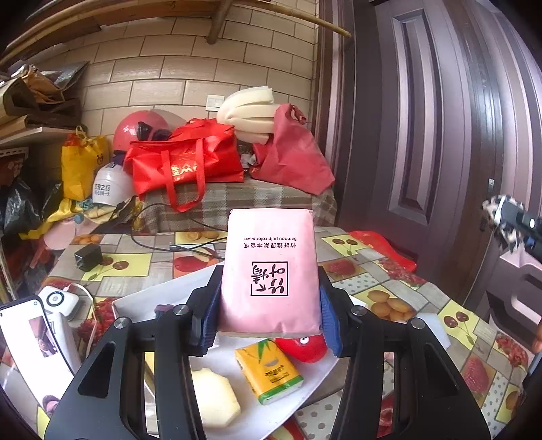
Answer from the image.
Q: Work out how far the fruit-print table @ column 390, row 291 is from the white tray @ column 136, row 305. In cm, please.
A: 47.0 centimetres
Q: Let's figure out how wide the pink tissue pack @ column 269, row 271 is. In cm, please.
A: 4.5 centimetres
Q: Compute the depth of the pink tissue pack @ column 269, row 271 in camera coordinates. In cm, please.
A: 9.4 centimetres
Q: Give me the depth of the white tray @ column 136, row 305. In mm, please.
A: 240 millimetres
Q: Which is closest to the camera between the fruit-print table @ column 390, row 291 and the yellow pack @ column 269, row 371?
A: the yellow pack
